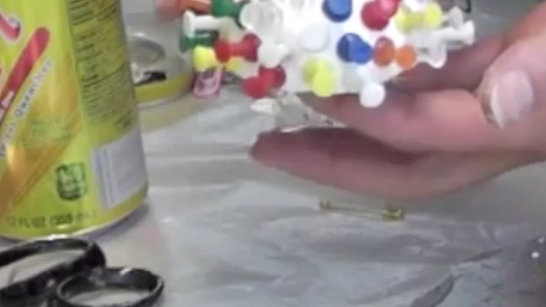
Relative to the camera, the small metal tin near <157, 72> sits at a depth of 94.9 cm.
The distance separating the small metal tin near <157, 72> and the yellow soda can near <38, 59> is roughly 15.8 cm.
